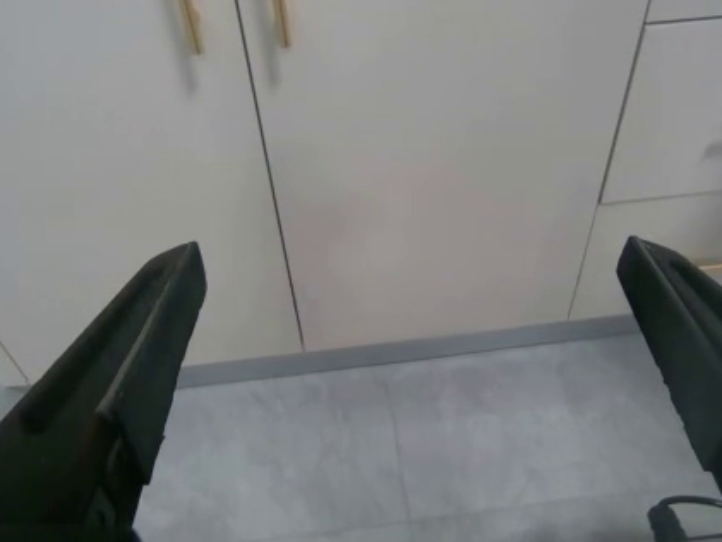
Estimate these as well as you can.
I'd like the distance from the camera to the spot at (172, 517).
It's about 824 mm away.
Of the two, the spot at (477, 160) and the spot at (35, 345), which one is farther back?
The spot at (35, 345) is the more distant one.
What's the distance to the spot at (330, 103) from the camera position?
Depth: 587 mm.
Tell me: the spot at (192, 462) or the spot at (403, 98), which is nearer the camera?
It looks like the spot at (403, 98) is nearer.
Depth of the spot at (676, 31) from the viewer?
576 mm from the camera.
